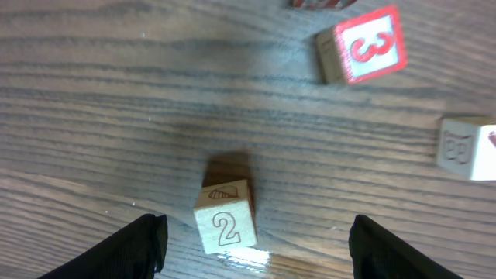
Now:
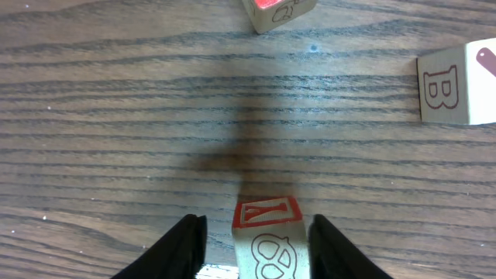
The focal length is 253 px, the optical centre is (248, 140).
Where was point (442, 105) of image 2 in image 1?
[455, 158]
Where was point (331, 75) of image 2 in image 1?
[376, 122]
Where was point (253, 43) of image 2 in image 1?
[323, 90]
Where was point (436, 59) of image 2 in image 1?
[457, 126]
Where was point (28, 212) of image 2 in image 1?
[121, 197]
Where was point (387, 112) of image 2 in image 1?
[412, 154]
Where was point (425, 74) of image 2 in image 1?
[446, 131]
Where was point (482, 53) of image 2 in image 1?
[493, 134]
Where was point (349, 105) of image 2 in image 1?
[385, 145]
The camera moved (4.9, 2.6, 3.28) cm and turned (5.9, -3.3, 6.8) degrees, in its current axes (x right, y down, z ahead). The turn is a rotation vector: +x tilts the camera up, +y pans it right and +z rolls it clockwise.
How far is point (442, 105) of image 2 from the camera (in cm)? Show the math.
Match in image 1: (455, 158)
Lens distortion: small
Without the rotation = (455, 158) rotated by (-5.9, 3.3, -6.8) degrees = (485, 159)
Shift in y = 159 - 105 = 54 px
Pixels from centre = 159 - 140 = 19 px
Depth = (focal length * move down - pixels from centre * move ahead) / shift = (253 * 2.6 - 19 * 3.28) / 54 = (657.8 - 62.32) / 54 = 595.48 / 54 = 11.0 cm
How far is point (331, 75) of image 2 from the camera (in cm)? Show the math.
Match in image 1: (376, 122)
Lens distortion: small
Without the rotation = (376, 122) rotated by (-5.9, 3.3, -6.8) degrees = (393, 132)
Shift in x = 393 - 331 = 62 px
Pixels from centre = 393 - 248 = 145 px
Depth = (focal length * move right - pixels from centre * move ahead) / shift = (253 * 4.9 - 145 * 3.28) / 62 = (1239.7 - 475.6) / 62 = 764.1 / 62 = 12.3 cm
